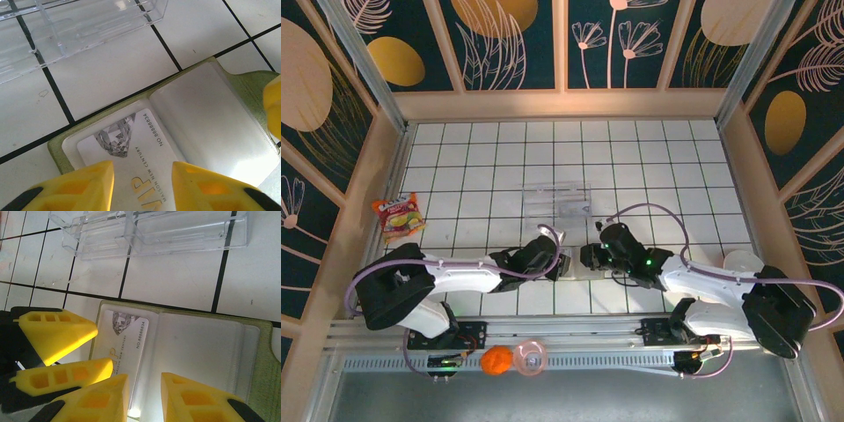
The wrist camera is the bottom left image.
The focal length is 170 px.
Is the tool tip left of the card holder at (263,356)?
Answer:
Yes
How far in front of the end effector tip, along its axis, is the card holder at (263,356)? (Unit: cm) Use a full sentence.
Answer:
In the pointing direction, the distance still to close between the jaws and the card holder at (263,356) is 2.5 centimeters.
